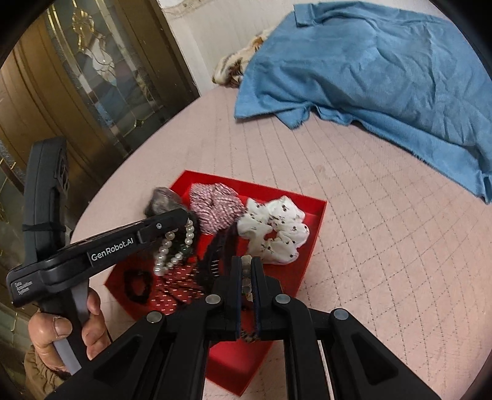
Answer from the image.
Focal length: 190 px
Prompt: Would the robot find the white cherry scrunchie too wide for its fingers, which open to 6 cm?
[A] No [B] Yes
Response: [B] Yes

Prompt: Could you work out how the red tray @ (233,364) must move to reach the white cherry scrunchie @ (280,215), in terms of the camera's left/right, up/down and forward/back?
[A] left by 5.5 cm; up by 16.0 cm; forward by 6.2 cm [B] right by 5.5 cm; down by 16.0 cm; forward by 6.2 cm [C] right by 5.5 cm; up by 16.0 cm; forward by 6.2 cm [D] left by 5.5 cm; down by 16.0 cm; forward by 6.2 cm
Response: [C] right by 5.5 cm; up by 16.0 cm; forward by 6.2 cm

